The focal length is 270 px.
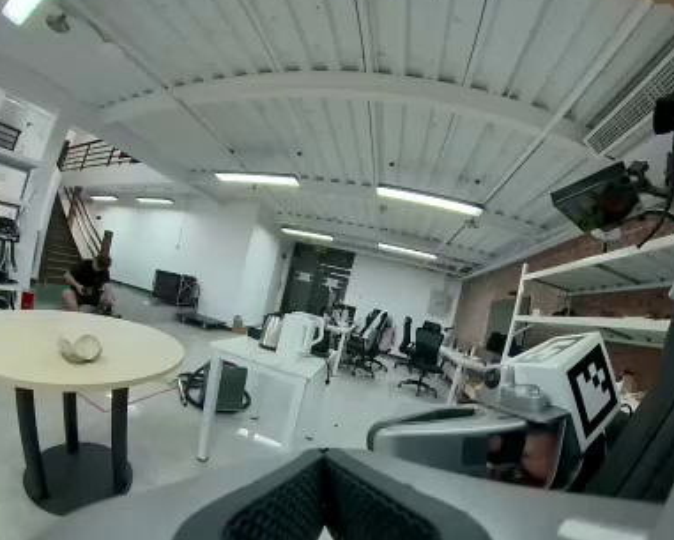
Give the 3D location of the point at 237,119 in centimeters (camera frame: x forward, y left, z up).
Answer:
(291.4, 113.0, 181.2)

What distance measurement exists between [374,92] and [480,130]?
1.018 metres

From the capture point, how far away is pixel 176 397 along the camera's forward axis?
1.964m

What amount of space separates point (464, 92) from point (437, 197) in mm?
1287

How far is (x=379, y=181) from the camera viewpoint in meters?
3.813

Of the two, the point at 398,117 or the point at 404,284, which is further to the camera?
the point at 404,284

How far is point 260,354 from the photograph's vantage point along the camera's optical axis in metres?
1.390

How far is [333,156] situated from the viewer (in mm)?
3439

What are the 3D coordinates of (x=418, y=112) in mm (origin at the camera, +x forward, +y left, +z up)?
(2254, -726, 1429)

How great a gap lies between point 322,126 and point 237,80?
0.998 metres

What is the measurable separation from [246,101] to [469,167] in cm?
247.3

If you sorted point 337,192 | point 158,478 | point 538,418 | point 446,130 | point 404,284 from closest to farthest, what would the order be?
point 538,418 < point 158,478 < point 446,130 < point 337,192 < point 404,284

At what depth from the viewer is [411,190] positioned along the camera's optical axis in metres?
3.046

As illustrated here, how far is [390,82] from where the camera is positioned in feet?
6.342

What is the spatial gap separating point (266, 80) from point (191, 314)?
4.749 meters

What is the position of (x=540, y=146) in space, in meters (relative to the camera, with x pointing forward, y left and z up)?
(2.074, -1.835, 1.194)

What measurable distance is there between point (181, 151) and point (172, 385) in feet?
11.832

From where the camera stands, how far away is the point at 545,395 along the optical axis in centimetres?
14.1

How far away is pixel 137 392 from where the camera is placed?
5.944 ft

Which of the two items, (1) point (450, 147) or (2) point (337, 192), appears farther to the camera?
(2) point (337, 192)

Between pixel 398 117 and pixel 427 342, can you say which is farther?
pixel 427 342

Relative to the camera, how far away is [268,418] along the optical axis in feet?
6.848

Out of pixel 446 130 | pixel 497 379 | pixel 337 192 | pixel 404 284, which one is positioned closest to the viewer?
pixel 497 379
